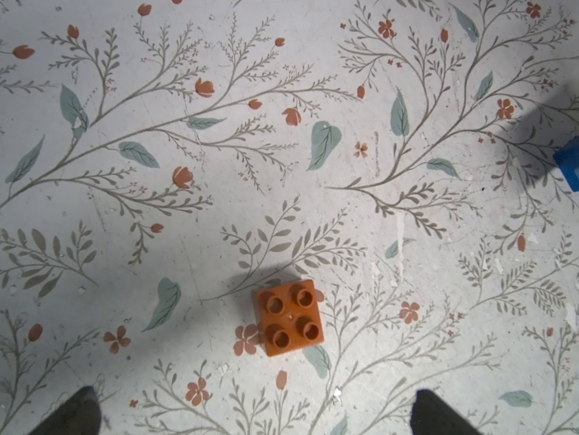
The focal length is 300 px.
**Question:** what depth is the orange brick located at 288,317 at
1) 156 mm
2) 384 mm
3) 602 mm
4) 245 mm
**Answer:** 1) 156 mm

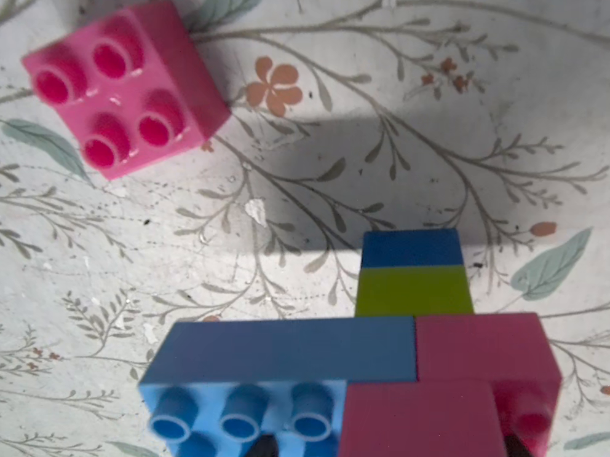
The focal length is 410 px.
**Question:** what depth is the loose pink brick located at 125,88 at
1) 53 mm
2) 110 mm
**Answer:** 2) 110 mm

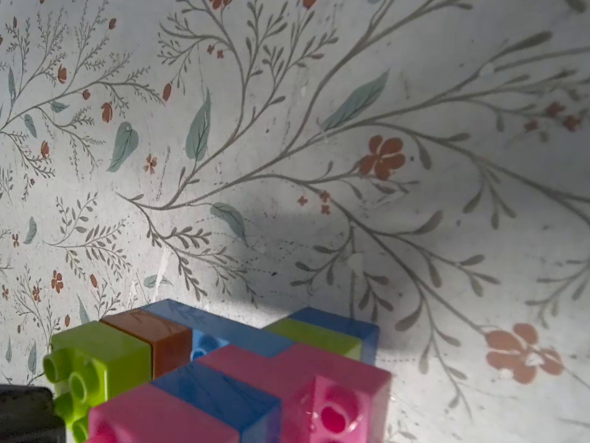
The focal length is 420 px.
**Question:** what depth is pixel 217,428 at
1) 49 mm
2) 91 mm
**Answer:** 2) 91 mm

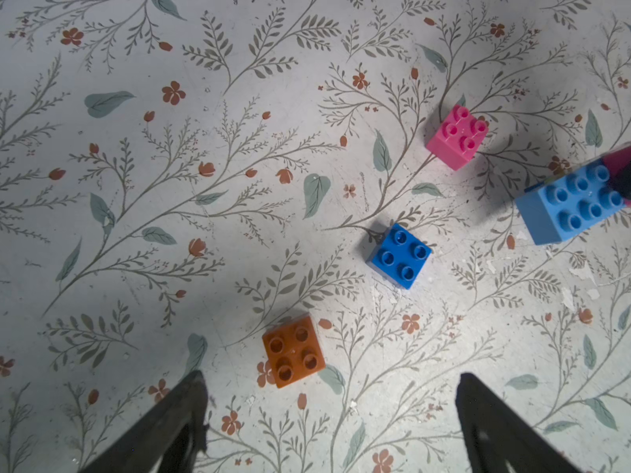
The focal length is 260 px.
**Question:** what depth is the loose pink brick located at 456,136 at
1) 90 mm
2) 187 mm
**Answer:** 2) 187 mm

